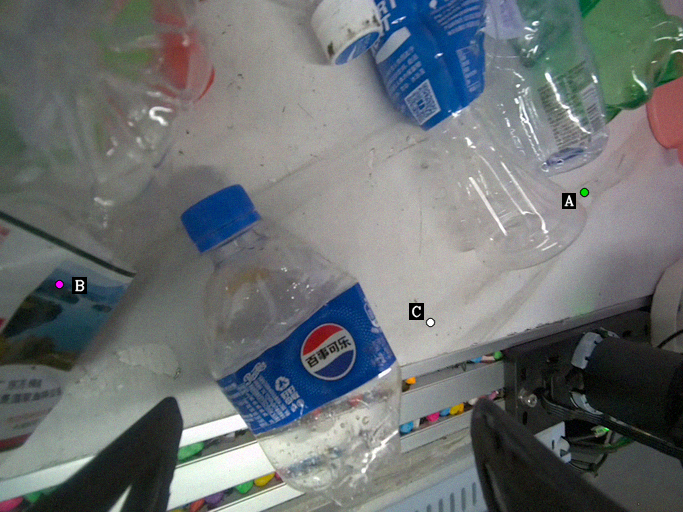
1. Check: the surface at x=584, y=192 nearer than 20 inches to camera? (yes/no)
yes
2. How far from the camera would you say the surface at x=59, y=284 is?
~3.4 inches
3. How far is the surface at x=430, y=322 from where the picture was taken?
~8.2 inches
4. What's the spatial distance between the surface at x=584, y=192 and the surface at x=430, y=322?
~7.7 inches
